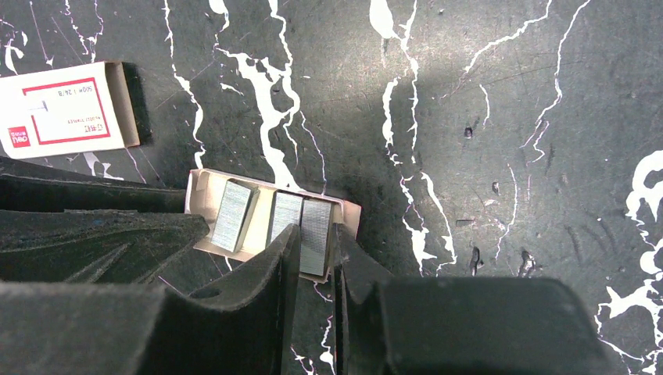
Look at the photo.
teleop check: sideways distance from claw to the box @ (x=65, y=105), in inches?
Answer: Left: 4.6in
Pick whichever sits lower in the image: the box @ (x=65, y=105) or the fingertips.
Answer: The fingertips
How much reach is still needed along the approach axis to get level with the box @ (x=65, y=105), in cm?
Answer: Roughly 5.0cm
